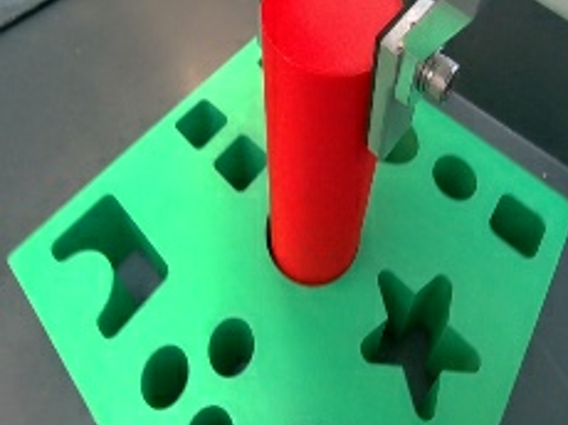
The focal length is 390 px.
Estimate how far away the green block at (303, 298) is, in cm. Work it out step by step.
Real size ≈ 25.1 cm
Edges: (59, 210), (514, 375)
Size in pixels = sqrt((514 - 59)^2 + (375 - 210)^2) = 484 px
Depth = focal length * real size / size in pixels = 390 * 25.1 / 484 = 20.2 cm
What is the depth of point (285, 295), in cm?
19.8
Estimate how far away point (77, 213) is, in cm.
22.1
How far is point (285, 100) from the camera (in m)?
0.14
